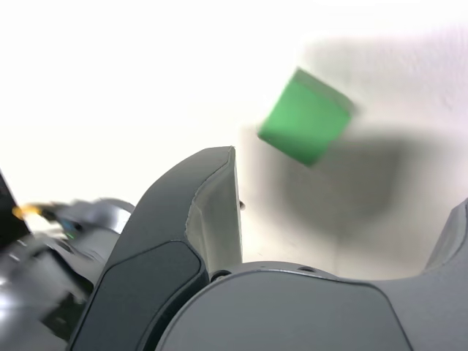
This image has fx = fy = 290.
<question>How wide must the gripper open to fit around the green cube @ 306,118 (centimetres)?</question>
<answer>About 4.0 centimetres, judging by the image.</answer>
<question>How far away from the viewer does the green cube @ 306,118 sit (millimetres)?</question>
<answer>161 millimetres, roughly.</answer>
